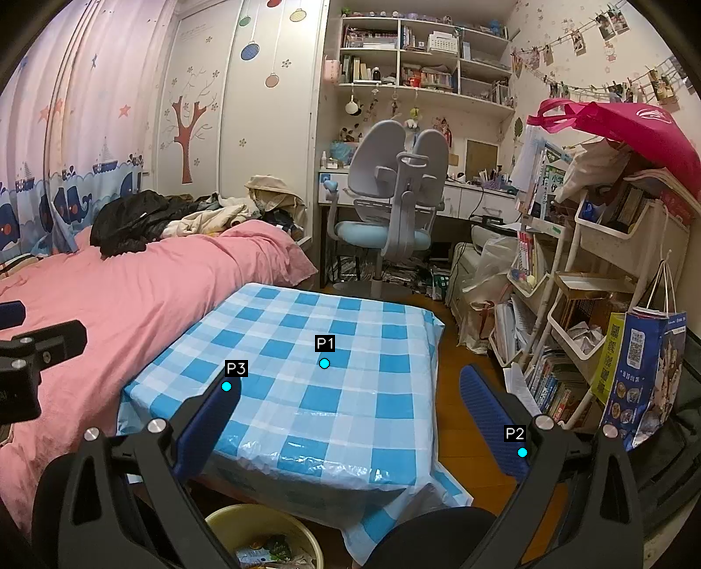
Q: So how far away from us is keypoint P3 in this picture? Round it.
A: ~9 cm
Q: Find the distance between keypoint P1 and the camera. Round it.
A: ~47 cm
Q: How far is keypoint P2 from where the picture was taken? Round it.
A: ~6 cm
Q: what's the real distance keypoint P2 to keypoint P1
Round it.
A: ~43 cm
